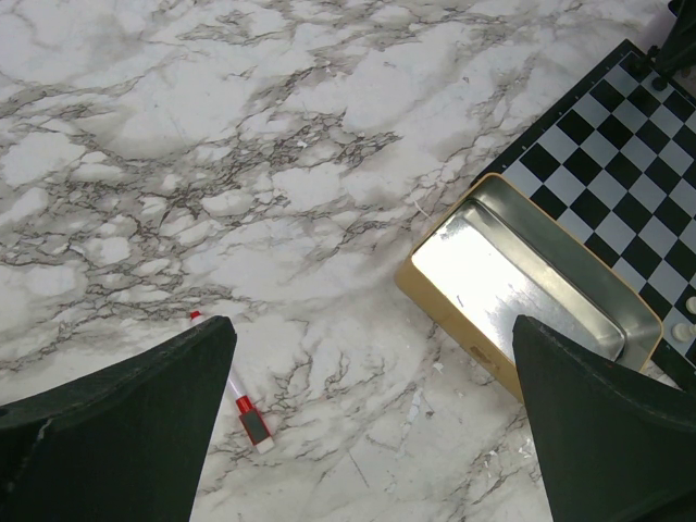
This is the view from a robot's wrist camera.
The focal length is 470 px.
Relative to the camera, the surface at (297,370) sits at a depth of 14 inches.
Measured point to point, the surface at (297,370) and the surface at (440,458) are 5 inches apart.
The photo places the surface at (319,236) at a depth of 15 inches.
